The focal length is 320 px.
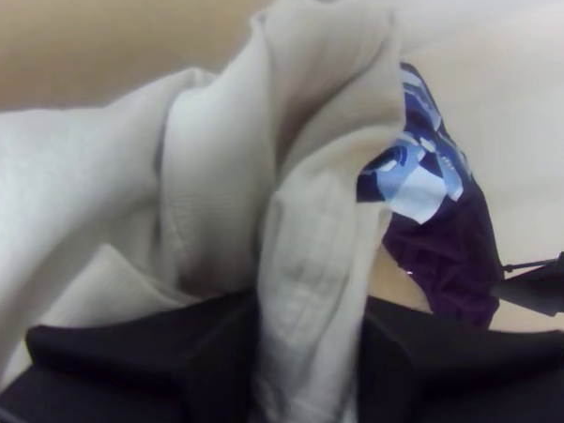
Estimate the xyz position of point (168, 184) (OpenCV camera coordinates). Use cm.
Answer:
(-3.7, -0.9, 10.0)

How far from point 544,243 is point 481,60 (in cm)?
60.0

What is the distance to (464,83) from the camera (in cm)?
72.9

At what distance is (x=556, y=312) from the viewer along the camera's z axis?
19.0 cm

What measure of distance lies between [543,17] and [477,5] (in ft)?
0.723

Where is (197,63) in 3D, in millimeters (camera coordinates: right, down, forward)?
(-48, -83, 165)

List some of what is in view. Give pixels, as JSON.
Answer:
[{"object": "white cloth", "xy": [321, 223]}]

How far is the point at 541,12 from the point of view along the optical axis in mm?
489

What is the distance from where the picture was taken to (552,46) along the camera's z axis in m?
0.525

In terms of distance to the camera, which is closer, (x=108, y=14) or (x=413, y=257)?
(x=108, y=14)

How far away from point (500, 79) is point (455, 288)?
0.698m

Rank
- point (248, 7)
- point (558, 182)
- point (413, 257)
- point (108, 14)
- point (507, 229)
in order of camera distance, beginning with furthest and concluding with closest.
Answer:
point (507, 229), point (558, 182), point (413, 257), point (248, 7), point (108, 14)

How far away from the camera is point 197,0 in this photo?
17.0 centimetres

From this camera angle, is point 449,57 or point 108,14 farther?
point 449,57

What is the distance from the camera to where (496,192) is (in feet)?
2.695

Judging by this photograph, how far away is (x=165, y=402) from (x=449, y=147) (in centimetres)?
31.1

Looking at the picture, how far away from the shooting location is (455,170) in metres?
0.251

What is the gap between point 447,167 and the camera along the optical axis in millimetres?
241
